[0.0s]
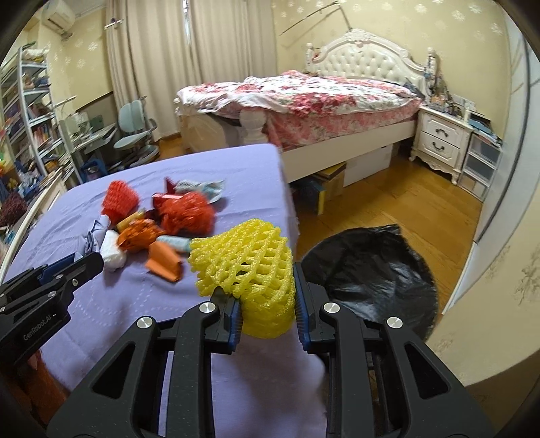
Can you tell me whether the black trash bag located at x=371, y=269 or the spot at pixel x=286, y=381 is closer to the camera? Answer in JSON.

{"result": "spot at pixel x=286, y=381"}

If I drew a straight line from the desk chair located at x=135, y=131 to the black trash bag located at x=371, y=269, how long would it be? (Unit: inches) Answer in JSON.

{"result_in": 107.2}

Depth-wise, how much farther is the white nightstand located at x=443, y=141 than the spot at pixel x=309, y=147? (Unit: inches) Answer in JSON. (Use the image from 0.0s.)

{"result_in": 12.0}

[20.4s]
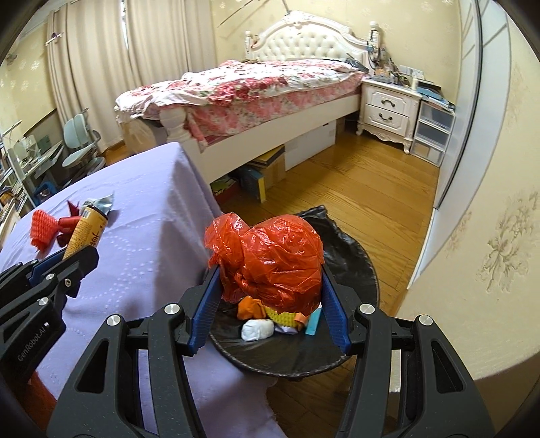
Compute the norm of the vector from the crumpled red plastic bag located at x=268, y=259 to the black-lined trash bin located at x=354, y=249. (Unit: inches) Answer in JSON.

{"result_in": 10.5}

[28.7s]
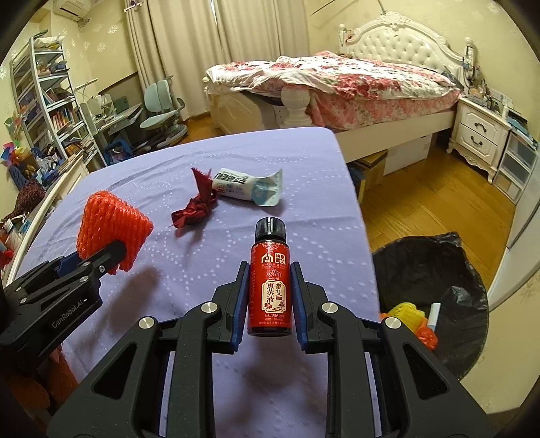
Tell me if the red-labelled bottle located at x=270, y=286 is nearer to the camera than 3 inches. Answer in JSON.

{"result": false}

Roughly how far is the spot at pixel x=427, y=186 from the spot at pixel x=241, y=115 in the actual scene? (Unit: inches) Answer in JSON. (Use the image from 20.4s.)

{"result_in": 50.8}

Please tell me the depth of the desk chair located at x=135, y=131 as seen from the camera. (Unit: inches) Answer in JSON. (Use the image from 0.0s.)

{"result_in": 78.4}

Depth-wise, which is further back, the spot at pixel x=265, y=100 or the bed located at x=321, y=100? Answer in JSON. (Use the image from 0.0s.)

{"result": "bed located at x=321, y=100"}

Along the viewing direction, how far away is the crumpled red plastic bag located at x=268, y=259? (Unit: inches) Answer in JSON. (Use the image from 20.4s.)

{"result_in": 3.7}

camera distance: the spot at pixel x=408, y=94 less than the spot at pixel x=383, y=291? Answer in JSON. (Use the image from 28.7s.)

{"result": false}

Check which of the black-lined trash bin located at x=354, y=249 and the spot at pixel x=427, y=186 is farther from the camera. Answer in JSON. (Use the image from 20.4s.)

{"result": "spot at pixel x=427, y=186"}

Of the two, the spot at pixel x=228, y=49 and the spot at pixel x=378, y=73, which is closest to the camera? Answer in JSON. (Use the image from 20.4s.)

{"result": "spot at pixel x=378, y=73"}

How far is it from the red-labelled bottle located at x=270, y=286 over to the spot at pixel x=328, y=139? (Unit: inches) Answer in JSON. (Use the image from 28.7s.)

{"result_in": 11.5}

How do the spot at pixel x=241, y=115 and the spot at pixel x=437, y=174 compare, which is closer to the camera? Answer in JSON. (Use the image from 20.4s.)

{"result": "spot at pixel x=241, y=115"}

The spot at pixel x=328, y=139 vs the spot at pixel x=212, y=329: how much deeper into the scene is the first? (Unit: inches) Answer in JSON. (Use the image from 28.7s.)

{"result_in": 9.9}

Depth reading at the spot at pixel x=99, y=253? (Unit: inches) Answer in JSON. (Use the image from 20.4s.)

{"result_in": 7.3}

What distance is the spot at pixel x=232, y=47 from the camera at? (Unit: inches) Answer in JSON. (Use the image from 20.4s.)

{"result_in": 96.5}

